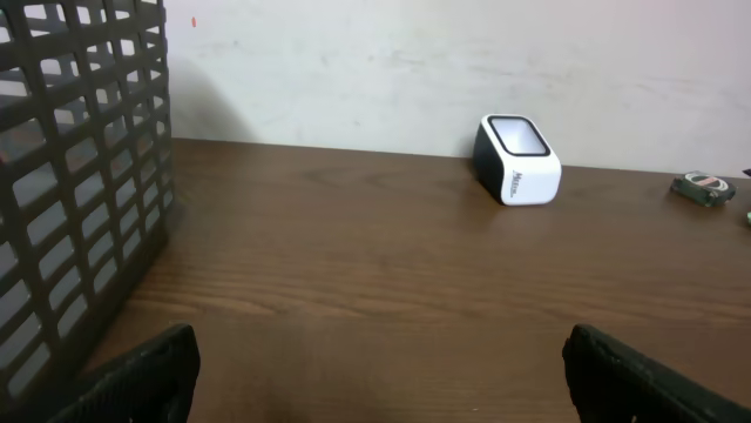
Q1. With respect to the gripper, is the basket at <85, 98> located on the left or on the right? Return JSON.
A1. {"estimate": "left"}

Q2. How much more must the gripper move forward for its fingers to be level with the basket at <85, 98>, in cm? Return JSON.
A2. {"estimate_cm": 15.4}

